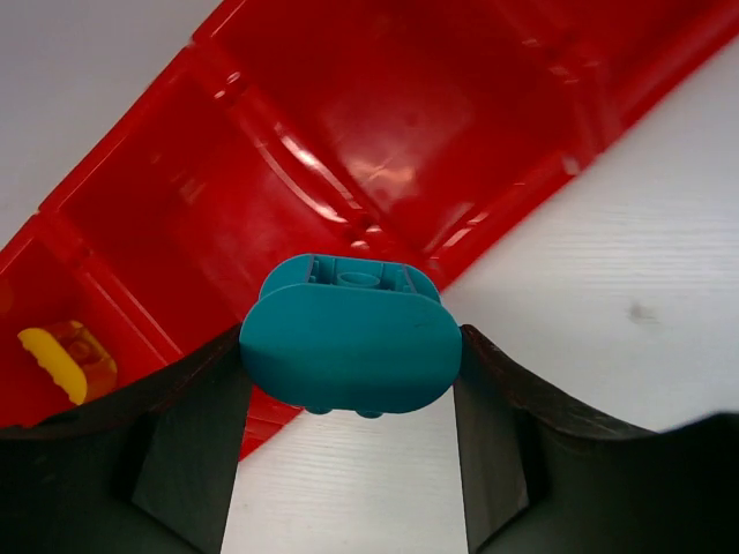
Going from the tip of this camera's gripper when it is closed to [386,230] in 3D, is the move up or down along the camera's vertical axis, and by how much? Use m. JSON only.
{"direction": "up", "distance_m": 0.043}

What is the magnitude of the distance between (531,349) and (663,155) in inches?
5.60

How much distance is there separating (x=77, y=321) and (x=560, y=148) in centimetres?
33.5

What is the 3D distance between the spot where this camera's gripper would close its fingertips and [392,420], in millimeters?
177

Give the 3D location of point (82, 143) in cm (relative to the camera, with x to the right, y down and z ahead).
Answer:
(-20.1, -10.0, 31.7)

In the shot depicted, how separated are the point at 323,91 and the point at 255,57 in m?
0.06

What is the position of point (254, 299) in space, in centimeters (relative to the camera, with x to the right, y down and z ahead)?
(-7.5, 1.0, 30.8)

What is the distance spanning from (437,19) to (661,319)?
0.22 meters

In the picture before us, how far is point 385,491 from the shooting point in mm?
313

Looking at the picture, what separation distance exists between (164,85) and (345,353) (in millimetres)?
179

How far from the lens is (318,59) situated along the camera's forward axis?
267mm

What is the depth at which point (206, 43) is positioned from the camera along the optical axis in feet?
0.71

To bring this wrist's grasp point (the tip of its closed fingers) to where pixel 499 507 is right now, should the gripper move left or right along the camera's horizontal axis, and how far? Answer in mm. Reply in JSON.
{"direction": "right", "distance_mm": 32}

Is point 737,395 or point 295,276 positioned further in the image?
point 737,395

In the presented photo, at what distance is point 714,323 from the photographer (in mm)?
276

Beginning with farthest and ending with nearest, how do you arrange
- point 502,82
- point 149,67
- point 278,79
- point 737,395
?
1. point 149,67
2. point 737,395
3. point 278,79
4. point 502,82

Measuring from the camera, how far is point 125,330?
24.0 centimetres

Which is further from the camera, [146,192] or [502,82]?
[146,192]

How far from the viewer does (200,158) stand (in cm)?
27.6

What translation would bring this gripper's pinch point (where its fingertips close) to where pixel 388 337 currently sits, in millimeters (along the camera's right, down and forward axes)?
(12, -3, -27)

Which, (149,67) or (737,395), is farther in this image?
(149,67)

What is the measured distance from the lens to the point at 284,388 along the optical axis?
127 mm

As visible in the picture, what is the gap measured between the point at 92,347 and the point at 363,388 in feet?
0.90

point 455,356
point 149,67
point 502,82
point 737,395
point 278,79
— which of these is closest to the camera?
point 455,356

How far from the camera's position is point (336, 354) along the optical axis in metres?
0.12

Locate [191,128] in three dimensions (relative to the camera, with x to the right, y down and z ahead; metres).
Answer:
(-0.095, -0.085, 0.246)

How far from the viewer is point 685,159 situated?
0.882 ft
